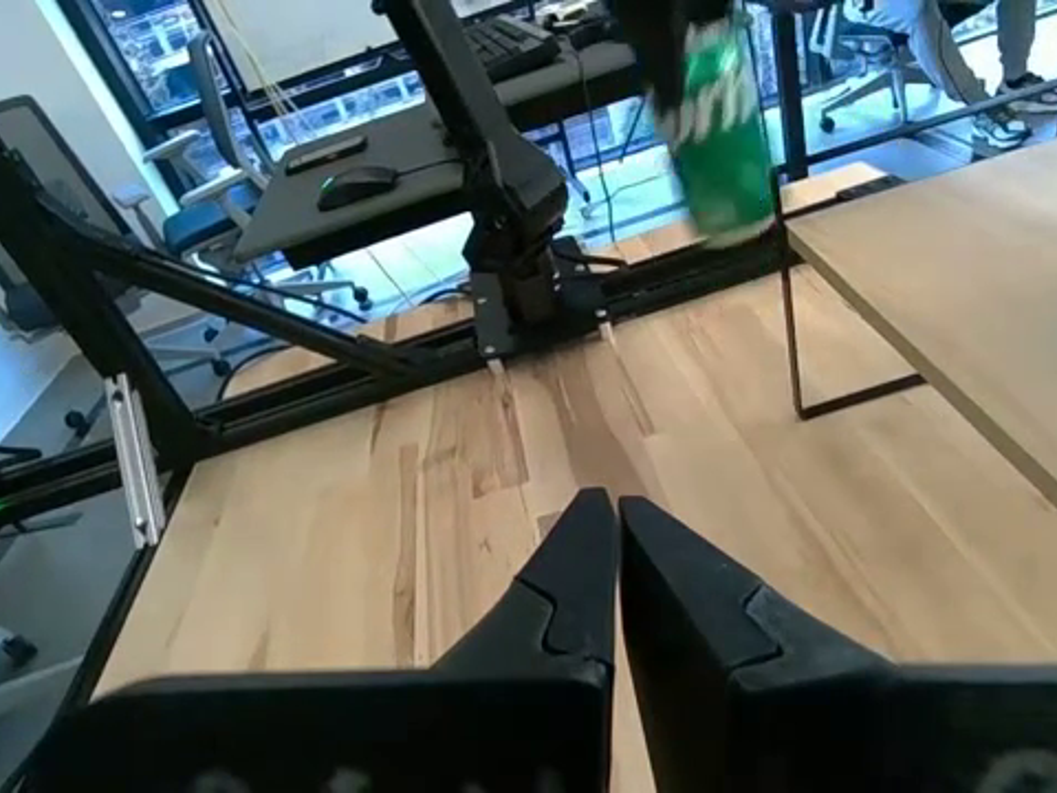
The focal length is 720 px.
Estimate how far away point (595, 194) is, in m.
3.27
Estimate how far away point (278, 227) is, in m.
1.03
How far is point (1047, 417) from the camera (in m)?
0.24
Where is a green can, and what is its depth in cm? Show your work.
Location: (712, 128)
Opposite edges: (669, 143), (762, 125)
Size in the image = sqrt((762 - 669)**2 + (143 - 125)**2) = 95 px
Actual size ~ 5.7 cm
Distance from the camera = focal length * actual size / size in the image = 720 * 5.7 / 95 = 43.2 cm
